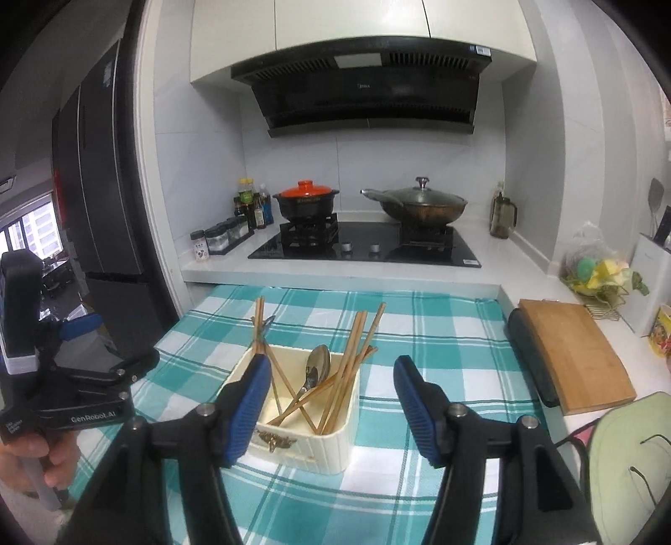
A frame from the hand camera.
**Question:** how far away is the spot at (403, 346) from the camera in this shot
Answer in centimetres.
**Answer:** Roughly 51.1 centimetres.

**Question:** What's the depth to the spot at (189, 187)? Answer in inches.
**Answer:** The spot at (189, 187) sits about 32.1 inches away.

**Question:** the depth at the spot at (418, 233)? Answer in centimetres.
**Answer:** Approximately 83.1 centimetres.

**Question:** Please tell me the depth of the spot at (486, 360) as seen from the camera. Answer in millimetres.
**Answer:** The depth is 443 millimetres.

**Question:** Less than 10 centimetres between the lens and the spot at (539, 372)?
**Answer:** No.

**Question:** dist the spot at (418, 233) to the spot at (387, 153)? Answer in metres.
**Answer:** About 0.448 metres apart.

